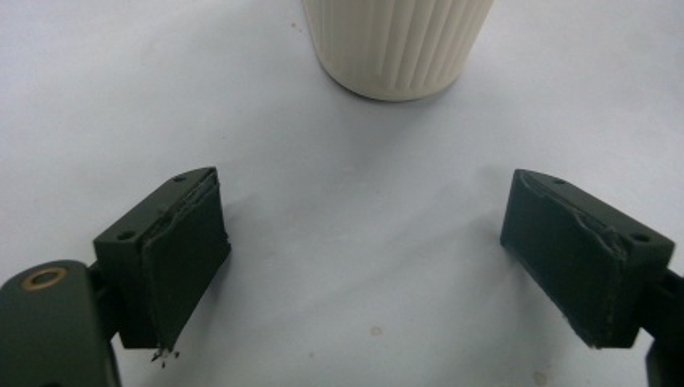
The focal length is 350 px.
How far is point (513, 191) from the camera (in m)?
0.08
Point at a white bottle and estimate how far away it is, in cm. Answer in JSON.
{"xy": [392, 44], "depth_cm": 10.2}
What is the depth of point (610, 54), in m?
0.14
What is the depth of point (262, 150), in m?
0.12
